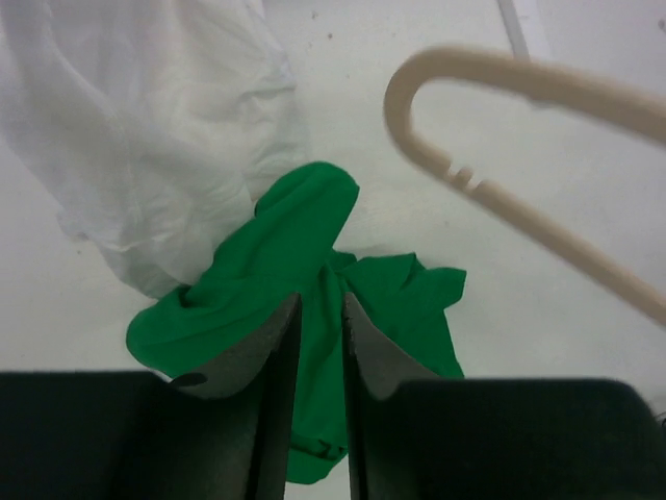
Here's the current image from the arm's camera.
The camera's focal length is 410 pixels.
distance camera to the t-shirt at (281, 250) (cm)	28
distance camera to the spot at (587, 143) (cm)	47
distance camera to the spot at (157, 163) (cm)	17
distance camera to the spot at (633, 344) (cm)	46
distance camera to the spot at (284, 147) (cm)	36
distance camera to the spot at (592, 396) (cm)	4
